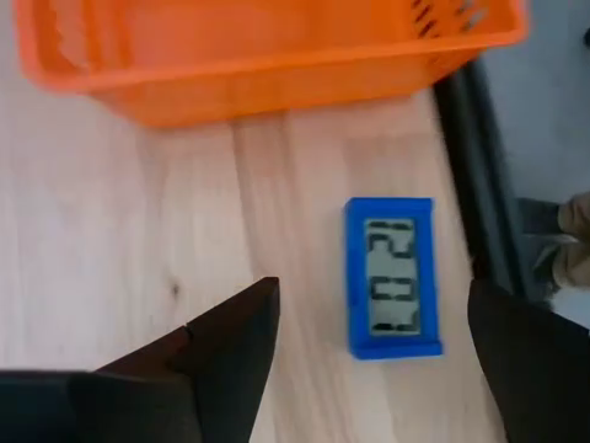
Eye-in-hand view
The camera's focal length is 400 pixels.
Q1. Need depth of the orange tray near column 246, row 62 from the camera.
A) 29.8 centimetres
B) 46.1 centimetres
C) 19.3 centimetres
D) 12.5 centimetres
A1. D

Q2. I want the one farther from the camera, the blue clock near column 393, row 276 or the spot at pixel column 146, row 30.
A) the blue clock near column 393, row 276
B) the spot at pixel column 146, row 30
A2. B

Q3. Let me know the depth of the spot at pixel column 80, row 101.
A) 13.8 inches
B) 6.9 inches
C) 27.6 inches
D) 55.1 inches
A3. B

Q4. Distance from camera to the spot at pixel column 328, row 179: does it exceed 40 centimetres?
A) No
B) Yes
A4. A

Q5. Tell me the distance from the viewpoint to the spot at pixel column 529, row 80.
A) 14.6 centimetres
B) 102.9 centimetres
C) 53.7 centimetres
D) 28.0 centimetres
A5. B

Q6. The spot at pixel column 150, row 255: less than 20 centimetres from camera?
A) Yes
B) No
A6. A

